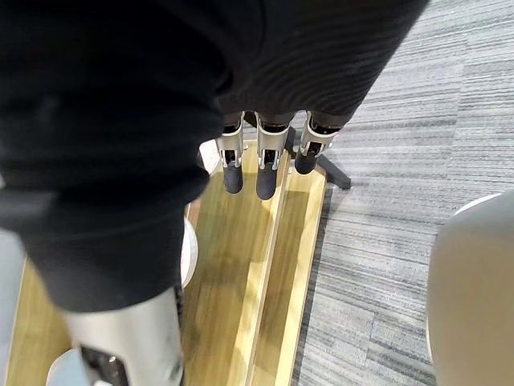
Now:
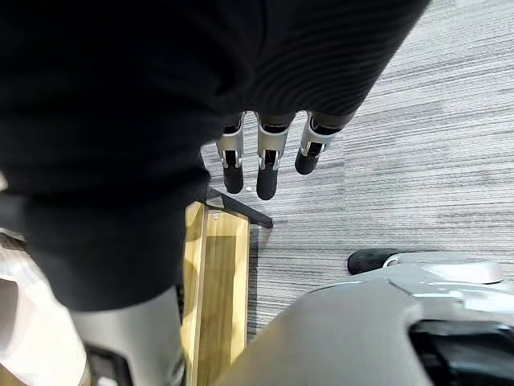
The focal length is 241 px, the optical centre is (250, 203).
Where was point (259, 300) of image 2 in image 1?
[322, 260]
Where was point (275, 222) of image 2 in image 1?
[353, 183]
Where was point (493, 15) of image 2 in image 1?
out of view
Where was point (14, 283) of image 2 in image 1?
hidden
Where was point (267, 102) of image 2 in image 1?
on the gripper
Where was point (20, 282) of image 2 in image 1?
hidden
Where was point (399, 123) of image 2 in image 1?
out of view
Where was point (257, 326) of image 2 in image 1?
[316, 284]
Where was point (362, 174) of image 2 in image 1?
[478, 137]
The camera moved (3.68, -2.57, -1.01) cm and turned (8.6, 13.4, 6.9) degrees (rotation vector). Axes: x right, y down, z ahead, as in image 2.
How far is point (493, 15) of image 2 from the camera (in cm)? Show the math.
In image 1: out of view, so can't triangulate
Depth ≈ 47.8 cm
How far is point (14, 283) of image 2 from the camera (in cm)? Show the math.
In image 1: hidden, so can't triangulate
Depth ≈ 22.0 cm
